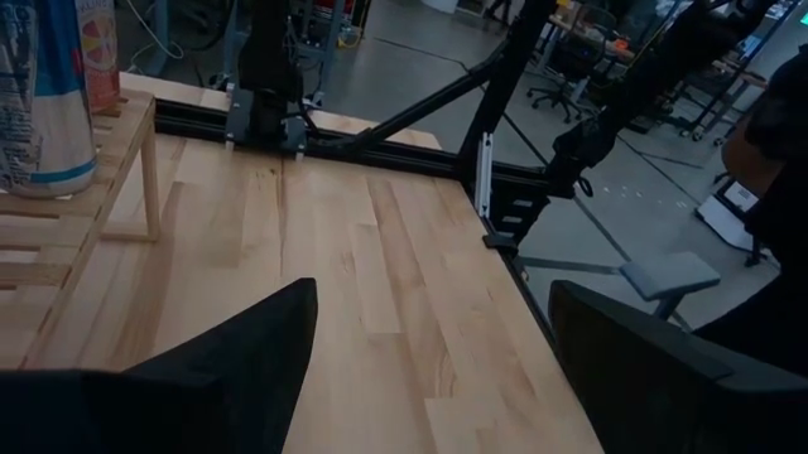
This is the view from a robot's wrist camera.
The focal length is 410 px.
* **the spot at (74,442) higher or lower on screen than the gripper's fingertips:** lower
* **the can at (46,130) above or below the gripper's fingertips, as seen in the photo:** above
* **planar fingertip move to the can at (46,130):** 20.4 cm to the left / 3.2 cm up
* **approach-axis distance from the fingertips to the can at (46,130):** 12.5 cm
